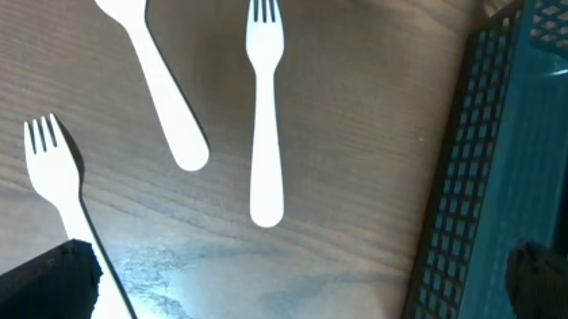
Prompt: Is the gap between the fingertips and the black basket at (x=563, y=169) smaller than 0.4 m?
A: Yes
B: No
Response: A

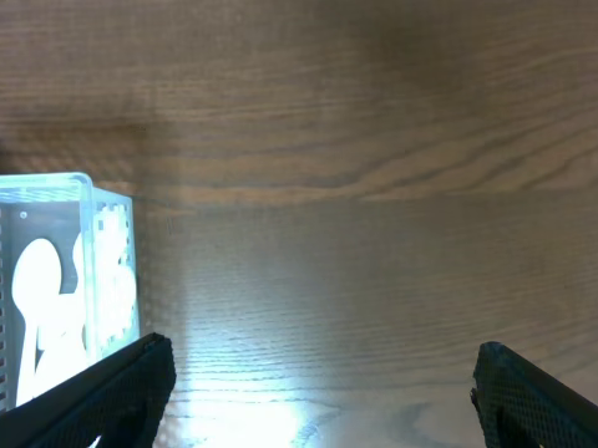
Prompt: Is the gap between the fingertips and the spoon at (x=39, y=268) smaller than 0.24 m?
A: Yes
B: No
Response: B

